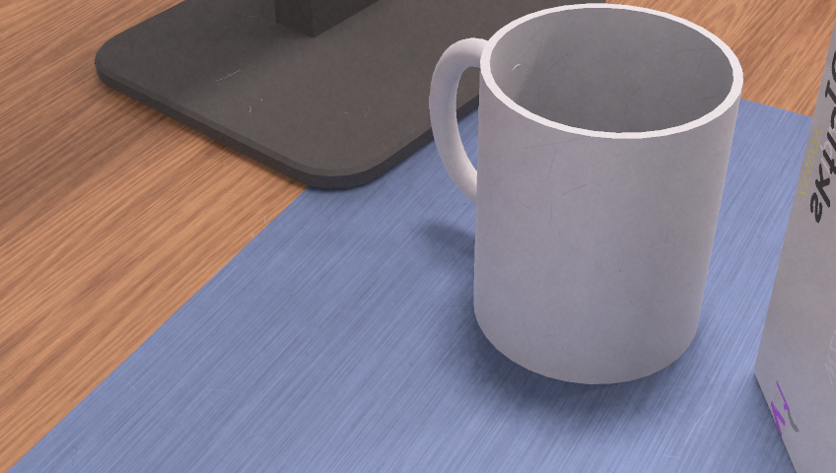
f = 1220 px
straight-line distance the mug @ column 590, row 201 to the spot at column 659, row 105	3 inches
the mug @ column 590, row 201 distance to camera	15 inches
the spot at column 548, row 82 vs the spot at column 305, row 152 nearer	the spot at column 548, row 82
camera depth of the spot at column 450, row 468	15 inches
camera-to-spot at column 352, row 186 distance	20 inches
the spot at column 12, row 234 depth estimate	19 inches
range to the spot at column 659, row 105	17 inches
